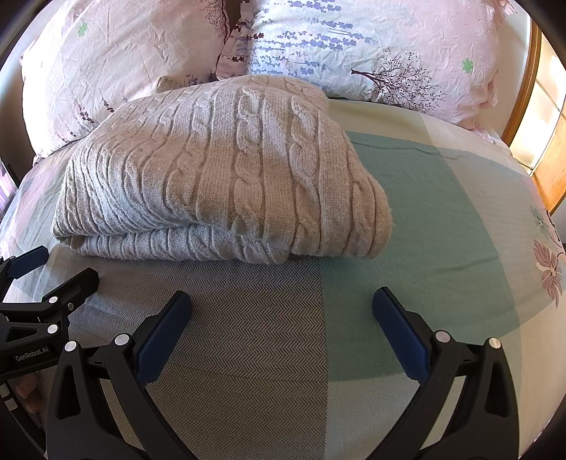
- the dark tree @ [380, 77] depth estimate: 20.6 centimeters
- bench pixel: Bench not visible
